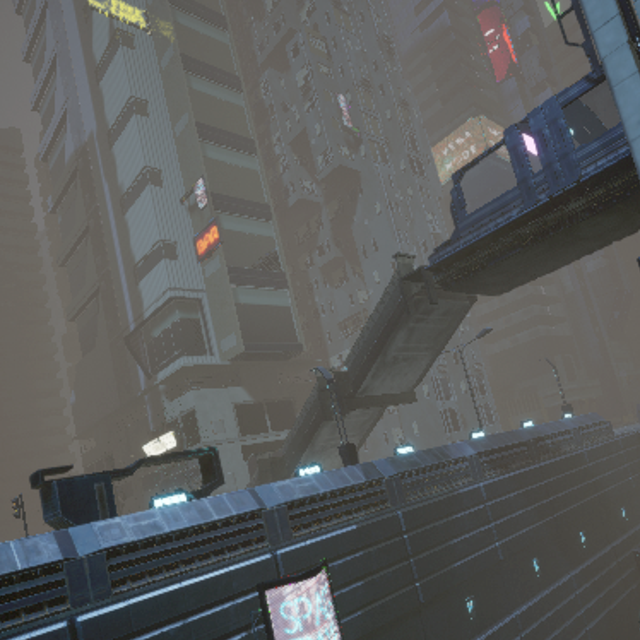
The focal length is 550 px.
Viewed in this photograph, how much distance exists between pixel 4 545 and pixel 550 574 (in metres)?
24.4

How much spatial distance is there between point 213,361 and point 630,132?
31477 mm

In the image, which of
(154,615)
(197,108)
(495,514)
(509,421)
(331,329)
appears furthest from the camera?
(509,421)

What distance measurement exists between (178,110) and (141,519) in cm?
3856

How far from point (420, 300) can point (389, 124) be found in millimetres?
42144

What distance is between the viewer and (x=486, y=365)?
7408 centimetres

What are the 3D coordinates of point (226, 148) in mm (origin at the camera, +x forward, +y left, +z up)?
(46820, 7285, 13341)

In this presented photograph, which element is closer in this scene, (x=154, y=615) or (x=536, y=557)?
(x=154, y=615)

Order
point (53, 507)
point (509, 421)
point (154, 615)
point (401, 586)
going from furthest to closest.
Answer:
point (509, 421) → point (401, 586) → point (53, 507) → point (154, 615)

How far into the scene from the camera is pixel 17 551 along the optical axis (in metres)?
13.1

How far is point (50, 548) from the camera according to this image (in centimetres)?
1352

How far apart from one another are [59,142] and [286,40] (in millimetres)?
25909

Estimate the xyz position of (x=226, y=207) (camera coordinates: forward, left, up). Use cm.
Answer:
(4411, 699, 823)

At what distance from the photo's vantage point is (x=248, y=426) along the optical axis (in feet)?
135

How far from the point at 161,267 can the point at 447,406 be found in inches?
1049

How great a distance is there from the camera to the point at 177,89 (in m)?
46.8

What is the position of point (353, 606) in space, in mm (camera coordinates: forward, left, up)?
(17489, -1141, -9819)

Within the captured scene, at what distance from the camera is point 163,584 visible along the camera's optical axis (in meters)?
14.5

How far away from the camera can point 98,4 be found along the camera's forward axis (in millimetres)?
47492

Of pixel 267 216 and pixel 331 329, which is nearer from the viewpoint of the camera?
pixel 267 216

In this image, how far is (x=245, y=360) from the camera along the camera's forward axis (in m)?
42.1

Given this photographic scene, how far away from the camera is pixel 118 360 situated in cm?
4814

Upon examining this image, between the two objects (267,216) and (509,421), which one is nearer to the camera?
(267,216)
